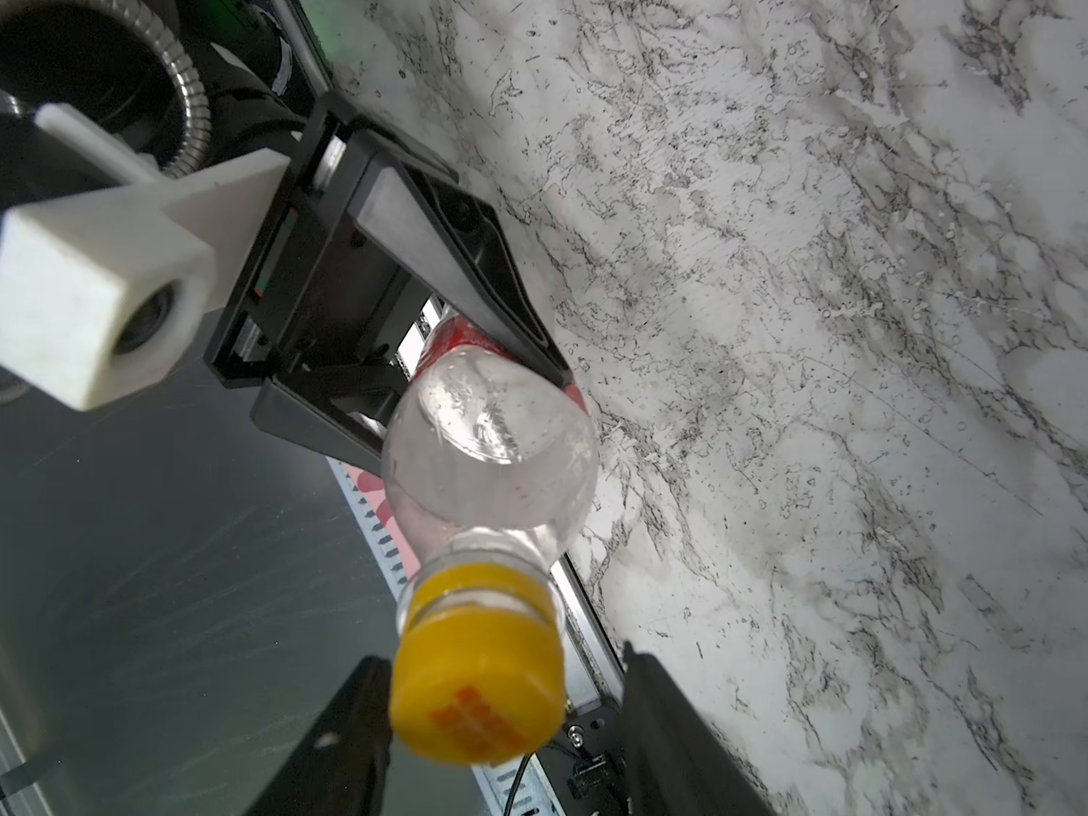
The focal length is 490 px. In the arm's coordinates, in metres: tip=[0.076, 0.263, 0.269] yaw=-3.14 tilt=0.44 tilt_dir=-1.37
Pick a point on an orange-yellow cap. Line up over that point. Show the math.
Orange-yellow cap: pixel (477, 701)
Spot straight below the gripper: (518, 689)
Error right in the image ~ -0.005 m
Error up in the image ~ 0.008 m (as if seen from straight overhead; perspective puts the point's pixel below the landing spot)
Image right, in the arm's axes = (cos(yaw), sin(yaw)) = (cos(-3.14), sin(-3.14)) = (-1.000, -0.002)
Image up, in the arm's axes = (-sin(yaw), cos(yaw)) = (0.002, -1.000)
Move = error right * image right + error up * image up = -0.005 * (-1.000, -0.002) + 0.008 * (0.002, -1.000) = (0.005, -0.008) m
Goal = tip + move = (0.076, 0.263) + (0.005, -0.008) = (0.081, 0.255) m
Distance to move = sqrt(0.005**2 + (-0.008)**2) = 0.009 m
Lined up before the move (within 0.02 m)? 0.009 < 0.02, so yes
